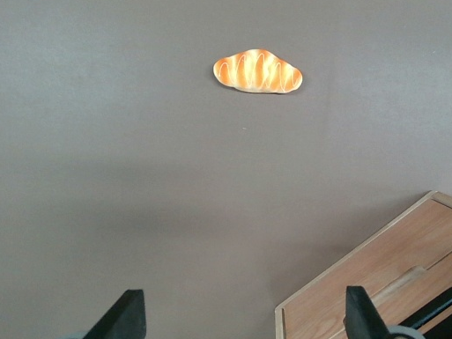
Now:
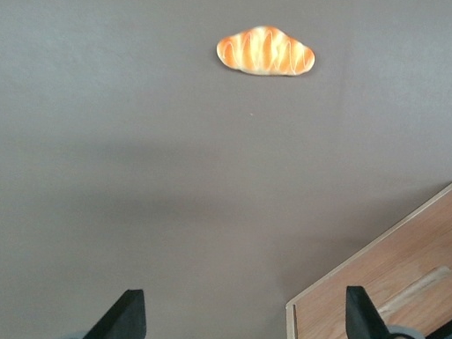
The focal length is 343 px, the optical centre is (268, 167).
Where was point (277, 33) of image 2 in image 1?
[269, 55]
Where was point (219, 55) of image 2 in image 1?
[215, 74]
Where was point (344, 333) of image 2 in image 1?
[329, 330]
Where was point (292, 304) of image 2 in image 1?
[281, 307]
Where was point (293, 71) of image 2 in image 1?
[283, 89]
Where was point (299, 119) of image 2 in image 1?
[288, 133]
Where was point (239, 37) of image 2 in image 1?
[234, 58]
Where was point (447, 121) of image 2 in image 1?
[422, 137]
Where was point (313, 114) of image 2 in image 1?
[301, 129]
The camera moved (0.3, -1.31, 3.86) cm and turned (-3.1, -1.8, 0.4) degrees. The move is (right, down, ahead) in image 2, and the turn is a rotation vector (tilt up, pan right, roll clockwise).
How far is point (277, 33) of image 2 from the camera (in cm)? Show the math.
Match in image 1: (269, 55)
Lens distortion: small
Without the rotation = (269, 55) rotated by (3.1, 1.8, -0.4) degrees = (279, 34)
Parallax in x = 279 - 277 = 2 px, too small to triangulate
Depth by eye ≈ 46.1 cm
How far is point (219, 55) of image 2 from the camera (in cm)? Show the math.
Match in image 1: (215, 74)
Lens distortion: small
Without the rotation = (215, 74) rotated by (3.1, 1.8, -0.4) degrees = (224, 55)
Parallax in x = 224 - 219 = 5 px, too small to triangulate
Depth by eye ≈ 46.9 cm
